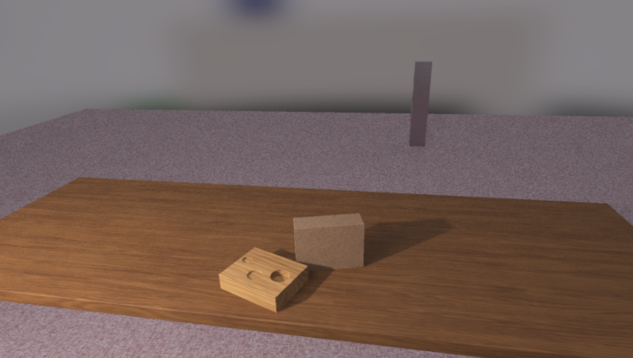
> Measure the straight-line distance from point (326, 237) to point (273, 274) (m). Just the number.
0.128
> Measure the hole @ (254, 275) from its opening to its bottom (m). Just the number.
0.004
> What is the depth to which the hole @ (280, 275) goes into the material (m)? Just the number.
0.015
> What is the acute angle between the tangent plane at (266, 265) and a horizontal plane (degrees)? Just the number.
0
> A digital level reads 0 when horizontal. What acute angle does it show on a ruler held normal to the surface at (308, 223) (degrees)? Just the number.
90
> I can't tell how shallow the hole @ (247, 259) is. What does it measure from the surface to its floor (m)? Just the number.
0.004
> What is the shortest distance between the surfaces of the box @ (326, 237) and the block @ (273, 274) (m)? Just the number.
0.007
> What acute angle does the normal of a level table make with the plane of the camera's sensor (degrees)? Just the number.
23
